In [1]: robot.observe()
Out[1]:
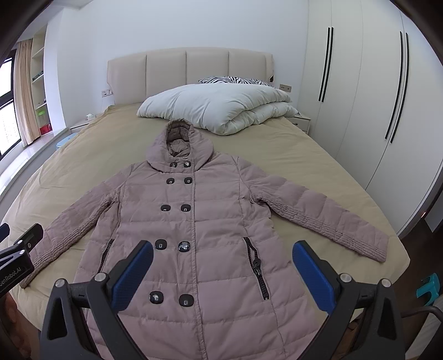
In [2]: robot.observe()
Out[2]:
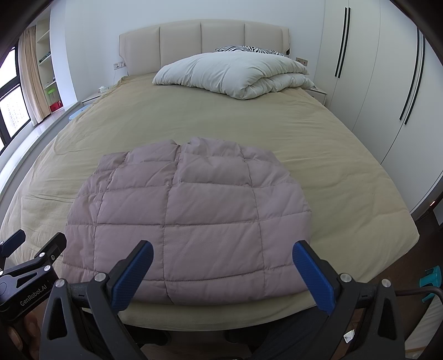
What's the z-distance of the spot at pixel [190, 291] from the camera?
Close to 205 millimeters.

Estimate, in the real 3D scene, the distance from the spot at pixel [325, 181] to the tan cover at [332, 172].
Around 71 millimeters, point to point.

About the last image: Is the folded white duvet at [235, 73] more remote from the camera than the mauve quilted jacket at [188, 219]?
Yes.

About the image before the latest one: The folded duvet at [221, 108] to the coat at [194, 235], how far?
About 654 millimeters apart.

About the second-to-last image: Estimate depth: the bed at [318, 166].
668 millimeters, roughly.

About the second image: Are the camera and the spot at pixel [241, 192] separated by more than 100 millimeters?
Yes.

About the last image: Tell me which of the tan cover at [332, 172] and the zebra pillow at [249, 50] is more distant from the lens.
Farther: the zebra pillow

